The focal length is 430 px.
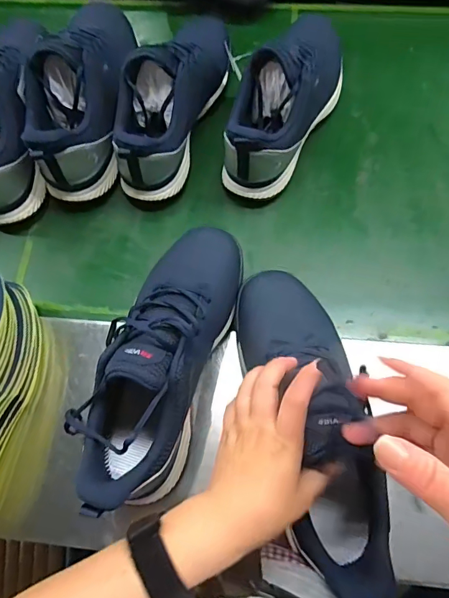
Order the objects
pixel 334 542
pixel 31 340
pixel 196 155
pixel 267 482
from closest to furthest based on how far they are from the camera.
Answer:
1. pixel 267 482
2. pixel 334 542
3. pixel 31 340
4. pixel 196 155

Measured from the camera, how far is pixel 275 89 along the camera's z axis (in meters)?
0.52

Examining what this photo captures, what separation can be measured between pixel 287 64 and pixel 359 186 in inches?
7.17

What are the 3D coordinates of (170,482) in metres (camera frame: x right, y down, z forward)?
(-0.053, 0.182, 0.426)

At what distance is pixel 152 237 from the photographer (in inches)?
22.83

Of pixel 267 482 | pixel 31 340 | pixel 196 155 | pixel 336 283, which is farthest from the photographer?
pixel 196 155

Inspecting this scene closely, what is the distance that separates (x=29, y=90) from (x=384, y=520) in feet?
1.97

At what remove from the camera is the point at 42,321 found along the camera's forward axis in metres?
0.52

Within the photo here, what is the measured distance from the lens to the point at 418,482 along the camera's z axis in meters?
0.20

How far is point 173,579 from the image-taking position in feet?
0.89

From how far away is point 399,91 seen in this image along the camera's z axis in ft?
2.02

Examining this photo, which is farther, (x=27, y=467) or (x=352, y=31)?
(x=352, y=31)

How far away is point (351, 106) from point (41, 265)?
1.597ft

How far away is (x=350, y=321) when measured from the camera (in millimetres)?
527

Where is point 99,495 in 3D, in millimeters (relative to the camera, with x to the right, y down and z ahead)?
(-99, 155, 339)

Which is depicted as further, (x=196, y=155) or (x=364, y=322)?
(x=196, y=155)

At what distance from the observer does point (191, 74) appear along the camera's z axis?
527mm

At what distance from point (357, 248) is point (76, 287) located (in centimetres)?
36.9

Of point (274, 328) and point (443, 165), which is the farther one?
point (443, 165)

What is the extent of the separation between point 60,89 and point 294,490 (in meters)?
0.53

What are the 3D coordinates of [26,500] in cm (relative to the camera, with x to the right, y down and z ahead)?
(-24.4, 24.7, 52.7)

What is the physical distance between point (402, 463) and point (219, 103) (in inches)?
21.78

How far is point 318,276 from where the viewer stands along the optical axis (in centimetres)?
54.2
